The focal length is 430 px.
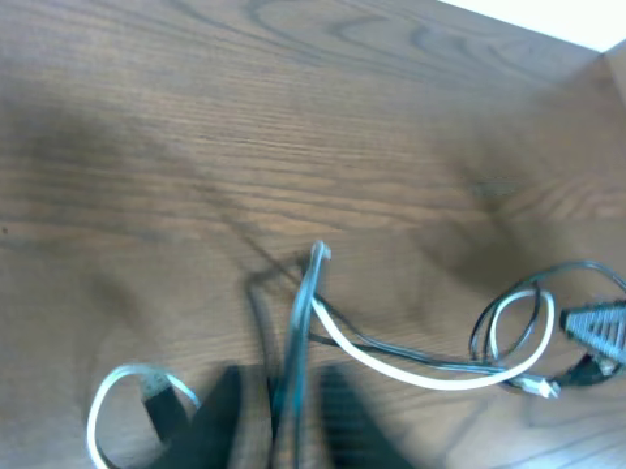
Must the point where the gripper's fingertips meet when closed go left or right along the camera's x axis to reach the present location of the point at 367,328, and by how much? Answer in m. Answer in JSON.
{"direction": "right", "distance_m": 0.055}

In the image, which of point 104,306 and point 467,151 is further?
point 467,151

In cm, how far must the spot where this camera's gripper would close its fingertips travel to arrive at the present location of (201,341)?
22.4

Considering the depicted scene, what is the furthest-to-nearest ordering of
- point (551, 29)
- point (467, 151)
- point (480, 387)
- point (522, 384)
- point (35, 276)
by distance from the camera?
point (551, 29)
point (467, 151)
point (522, 384)
point (480, 387)
point (35, 276)

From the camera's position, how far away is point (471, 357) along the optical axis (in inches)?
17.10

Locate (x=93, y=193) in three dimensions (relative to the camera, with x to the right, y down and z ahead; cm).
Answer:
(-15.9, -3.0, 29.5)

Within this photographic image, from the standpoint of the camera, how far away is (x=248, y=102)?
39.3 cm

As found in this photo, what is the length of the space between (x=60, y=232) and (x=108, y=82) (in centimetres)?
13.2

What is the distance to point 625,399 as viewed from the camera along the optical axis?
54.5 cm

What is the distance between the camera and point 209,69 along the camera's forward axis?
382 millimetres

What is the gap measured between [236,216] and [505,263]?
0.333m

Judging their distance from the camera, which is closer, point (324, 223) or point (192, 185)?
point (192, 185)

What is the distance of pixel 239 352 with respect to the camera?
314 mm

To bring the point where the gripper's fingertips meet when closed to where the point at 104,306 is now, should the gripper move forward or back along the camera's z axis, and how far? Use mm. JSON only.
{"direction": "forward", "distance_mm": 181}

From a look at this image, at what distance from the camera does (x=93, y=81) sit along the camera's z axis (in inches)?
12.66

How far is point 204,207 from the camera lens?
0.337 m

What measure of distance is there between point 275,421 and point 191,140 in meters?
0.233

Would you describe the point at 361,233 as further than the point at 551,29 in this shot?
No

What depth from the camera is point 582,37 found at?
2.703ft

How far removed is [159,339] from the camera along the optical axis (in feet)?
0.944

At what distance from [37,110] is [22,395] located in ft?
0.645

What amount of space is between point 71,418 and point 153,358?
0.059 metres

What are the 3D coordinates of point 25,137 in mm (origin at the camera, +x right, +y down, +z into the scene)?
(-203, -69, 283)

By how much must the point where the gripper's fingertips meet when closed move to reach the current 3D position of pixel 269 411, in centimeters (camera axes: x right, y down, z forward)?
(-2.5, 9.6, 21.5)

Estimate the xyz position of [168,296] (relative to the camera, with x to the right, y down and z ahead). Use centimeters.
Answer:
(-10.5, 4.5, 30.0)

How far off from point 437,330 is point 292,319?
0.524ft

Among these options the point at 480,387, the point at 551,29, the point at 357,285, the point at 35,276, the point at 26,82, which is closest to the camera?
the point at 35,276
